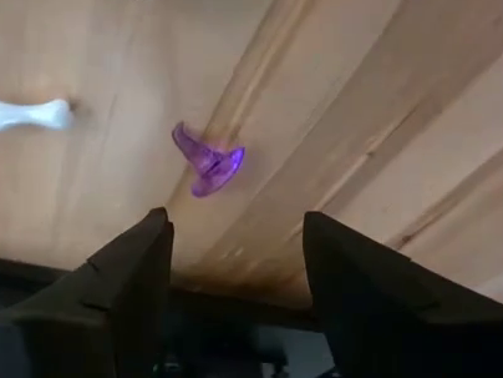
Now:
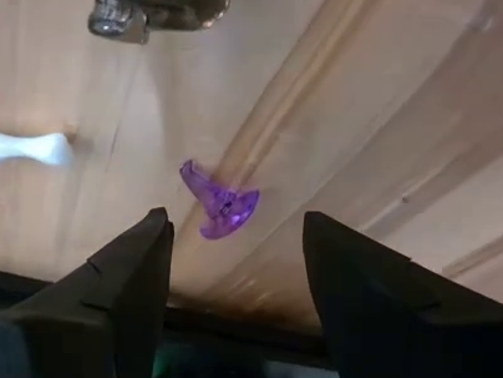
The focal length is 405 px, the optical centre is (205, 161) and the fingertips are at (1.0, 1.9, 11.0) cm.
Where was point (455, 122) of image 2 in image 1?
[405, 78]
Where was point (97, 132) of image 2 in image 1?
[97, 97]
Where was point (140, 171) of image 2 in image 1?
[135, 135]
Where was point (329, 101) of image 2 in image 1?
[301, 58]
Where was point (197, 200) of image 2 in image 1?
[188, 162]
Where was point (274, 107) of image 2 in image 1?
[254, 66]
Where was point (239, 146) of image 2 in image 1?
[225, 105]
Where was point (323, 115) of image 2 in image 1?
[297, 71]
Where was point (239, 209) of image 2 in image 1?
[226, 167]
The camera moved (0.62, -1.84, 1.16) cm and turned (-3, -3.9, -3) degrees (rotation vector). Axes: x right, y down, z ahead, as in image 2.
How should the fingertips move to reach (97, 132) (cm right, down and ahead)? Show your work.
Same point in image 1: (97, 97)
Lens distortion: small
With the camera's turn undone = (97, 97) rotated by (3, 3.9, 3) degrees = (129, 71)
Shift in y = 71 - 132 = -61 px
Pixels from centre = 71 - 161 = -90 px
Depth = (focal length * move down - pixels from centre * move ahead) / shift = (405 * (-1.84) - (-90) * 1.16) / (-61) = (-745.2 - (-104.4)) / (-61) = -640.8 / (-61) = 10.5 cm
Right of the camera = (x - centre x) * depth / focal length = (97 - 205) * 10.5 / 405 = -2.8 cm
Down from the camera = (y - centre y) * depth / focal length = (132 - 161) * 10.5 / 405 = -0.8 cm
Offset = (right, down, depth) - fingertips = (-2.8, -0.8, 10.5) - (1.0, 1.9, 11.0) = (-3.8, -2.7, -0.5) cm
Between the fingers? no
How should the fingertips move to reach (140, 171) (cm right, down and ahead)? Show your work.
Same point in image 1: (135, 135)
Lens distortion: small
With the camera's turn undone = (135, 135) rotated by (3, 3.9, 3) degrees = (165, 111)
Shift in y = 111 - 171 = -60 px
Pixels from centre = 111 - 161 = -50 px
Depth = (focal length * move down - pixels from centre * move ahead) / shift = (405 * (-1.84) - (-50) * 1.16) / (-60) = (-745.2 - (-58)) / (-60) = -687.2 / (-60) = 11.5 cm
Right of the camera = (x - centre x) * depth / focal length = (140 - 205) * 11.5 / 405 = -1.8 cm
Down from the camera = (y - centre y) * depth / focal length = (171 - 161) * 11.5 / 405 = 0.3 cm
Offset = (right, down, depth) - fingertips = (-1.8, 0.3, 11.5) - (1.0, 1.9, 11.0) = (-2.8, -1.6, 0.5) cm
Between the fingers? maybe
